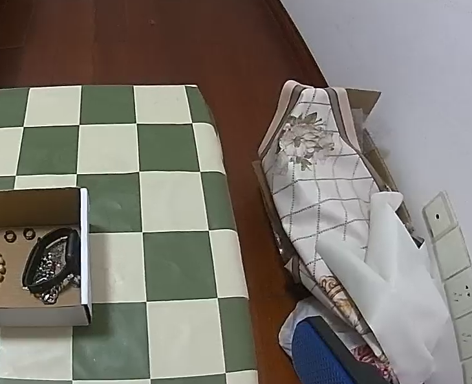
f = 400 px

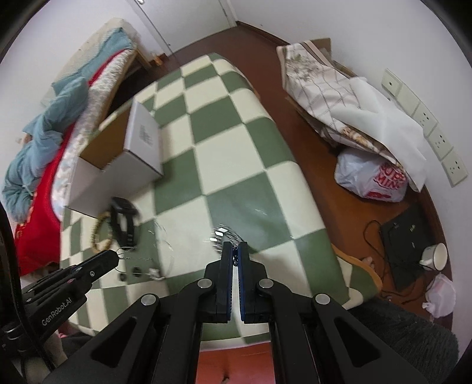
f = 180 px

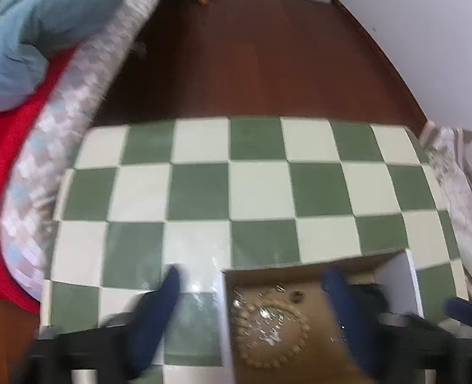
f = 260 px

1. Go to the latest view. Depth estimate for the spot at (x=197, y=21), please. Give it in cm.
~140.6 centimetres
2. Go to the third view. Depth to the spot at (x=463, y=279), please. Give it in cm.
~25.0 centimetres
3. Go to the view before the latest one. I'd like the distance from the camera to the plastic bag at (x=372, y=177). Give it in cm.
~42.9 centimetres
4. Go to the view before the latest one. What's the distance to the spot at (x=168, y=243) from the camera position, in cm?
~20.5 centimetres
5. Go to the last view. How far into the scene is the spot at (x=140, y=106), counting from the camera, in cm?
~100.8 centimetres
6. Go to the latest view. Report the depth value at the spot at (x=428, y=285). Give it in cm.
~25.1 centimetres
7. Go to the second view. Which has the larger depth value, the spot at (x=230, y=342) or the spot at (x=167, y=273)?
the spot at (x=167, y=273)
